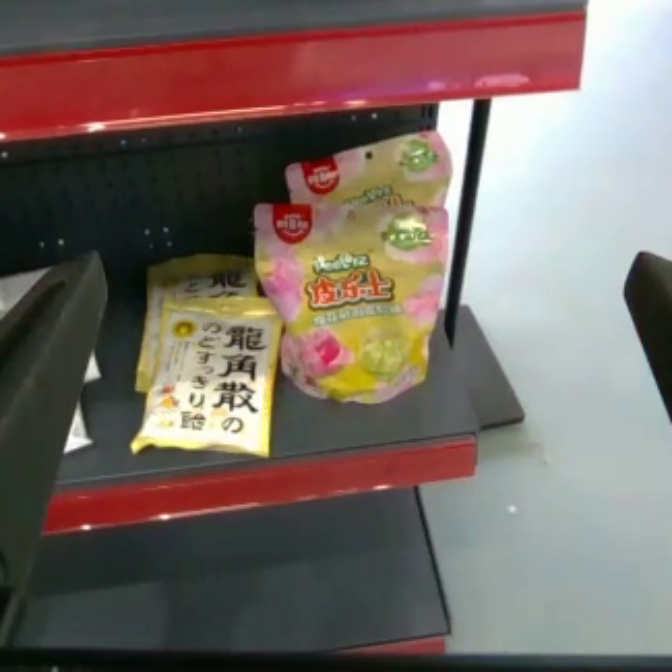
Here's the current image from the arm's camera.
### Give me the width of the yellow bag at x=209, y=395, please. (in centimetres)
12.1 centimeters

